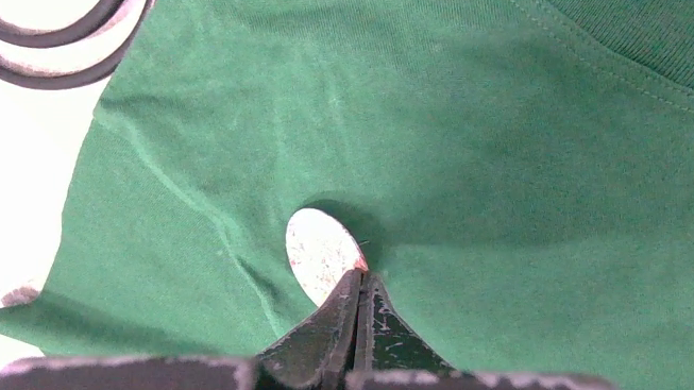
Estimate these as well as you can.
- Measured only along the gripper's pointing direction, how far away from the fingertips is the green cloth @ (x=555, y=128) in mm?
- 24 millimetres
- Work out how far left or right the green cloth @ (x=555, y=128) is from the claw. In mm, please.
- right by 55 millimetres
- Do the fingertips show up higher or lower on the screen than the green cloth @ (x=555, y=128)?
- lower
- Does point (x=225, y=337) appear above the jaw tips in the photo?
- no
